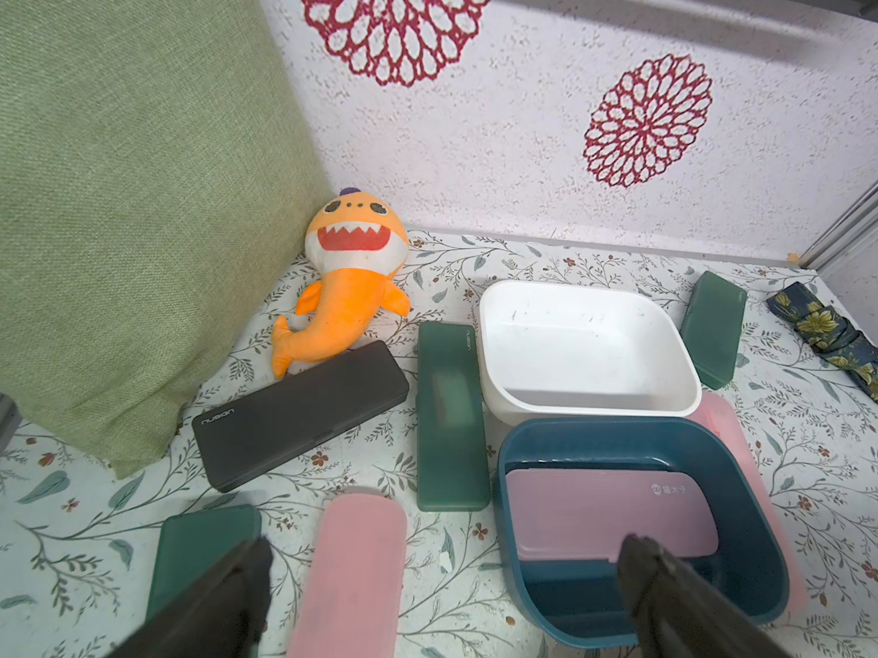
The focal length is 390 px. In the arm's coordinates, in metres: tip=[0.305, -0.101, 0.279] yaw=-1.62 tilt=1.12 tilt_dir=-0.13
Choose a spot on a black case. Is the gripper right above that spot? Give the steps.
Black case: at (300, 411)
Going straight down, the gripper lands at: (395, 622)
Gap right in the picture ≈ -0.106 m
Gap up in the picture ≈ 0.155 m
Picture right, in the arm's axes = (cos(yaw), sin(yaw)) = (cos(-1.62), sin(-1.62)) = (-0.049, -0.999)
Picture up, in the arm's axes = (-sin(yaw), cos(yaw)) = (0.999, -0.049)
Move = gap right * picture right + gap up * picture up = -0.106 * (-0.049, -0.999) + 0.155 * (0.999, -0.049) = (0.160, 0.098) m
Goal = tip + move = (0.305, -0.101) + (0.160, 0.098) = (0.465, -0.003) m
Distance to move = sqrt(0.160^2 + 0.098^2) = 0.188 m
Lined up (within 0.02 m)? 0.188 >= 0.02, so no
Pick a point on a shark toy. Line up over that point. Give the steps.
Shark toy: at (349, 280)
Going straight down, the gripper lands at: (395, 622)
Gap right in the picture ≈ -0.080 m
Gap up in the picture ≈ 0.282 m
Picture right, in the arm's axes = (cos(yaw), sin(yaw)) = (cos(-1.62), sin(-1.62)) = (-0.049, -0.999)
Picture up, in the arm's axes = (-sin(yaw), cos(yaw)) = (0.999, -0.049)
Move = gap right * picture right + gap up * picture up = -0.080 * (-0.049, -0.999) + 0.282 * (0.999, -0.049) = (0.286, 0.066) m
Goal = tip + move = (0.305, -0.101) + (0.286, 0.066) = (0.591, -0.035) m
Distance to move = sqrt(0.286^2 + 0.066^2) = 0.294 m
Lined up before moving (within 0.02 m)? 0.294 >= 0.02, so no
